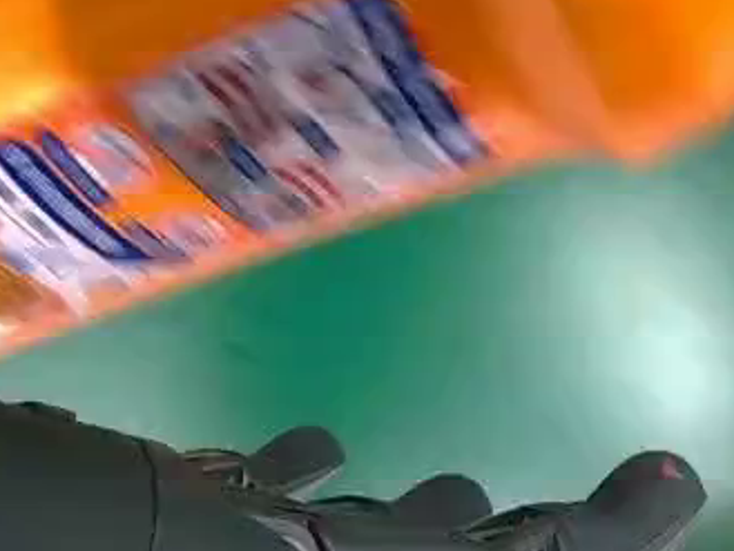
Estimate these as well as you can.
The distance between the lens and point (648, 114) is 15.9 cm.
Point (648, 114) lies at a distance from point (619, 5) of about 2.1 cm.
As far as I can tell, point (628, 186) is 28.5 cm from the camera.
Along the camera's viewing axis, point (717, 460) is 50.9 cm out.
